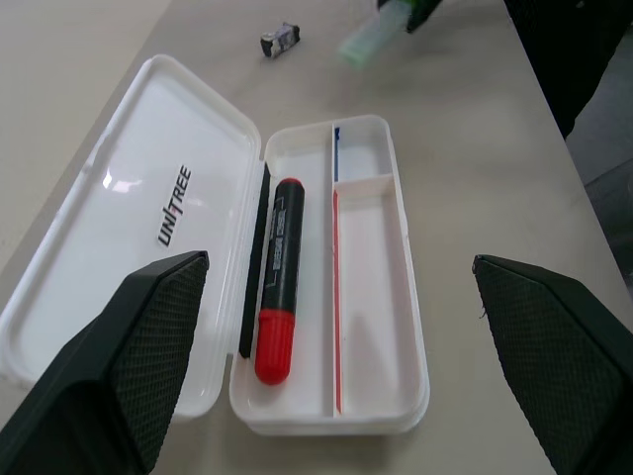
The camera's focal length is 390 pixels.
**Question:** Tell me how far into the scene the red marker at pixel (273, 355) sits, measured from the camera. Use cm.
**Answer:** roughly 18.4 cm

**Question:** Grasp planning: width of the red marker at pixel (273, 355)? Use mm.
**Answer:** roughly 17 mm

